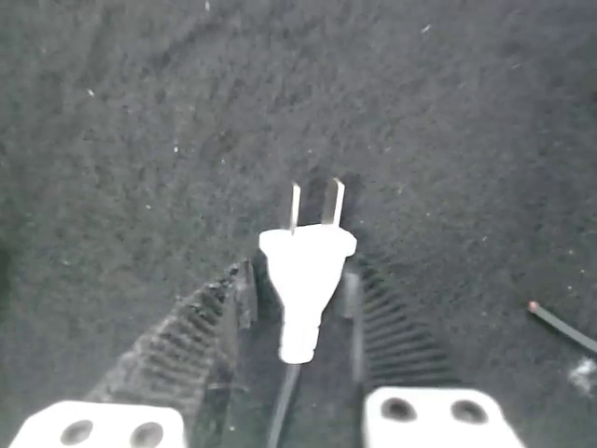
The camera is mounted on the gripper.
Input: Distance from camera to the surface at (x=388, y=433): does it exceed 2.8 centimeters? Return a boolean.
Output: true
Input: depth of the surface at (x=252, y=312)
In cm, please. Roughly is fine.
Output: 12 centimeters
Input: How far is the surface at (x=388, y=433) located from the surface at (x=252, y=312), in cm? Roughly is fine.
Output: 5 centimeters
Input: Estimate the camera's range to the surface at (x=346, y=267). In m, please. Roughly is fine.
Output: 0.12 meters
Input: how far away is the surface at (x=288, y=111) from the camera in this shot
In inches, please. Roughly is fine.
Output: 4 inches
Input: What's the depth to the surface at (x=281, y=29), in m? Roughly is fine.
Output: 0.11 meters
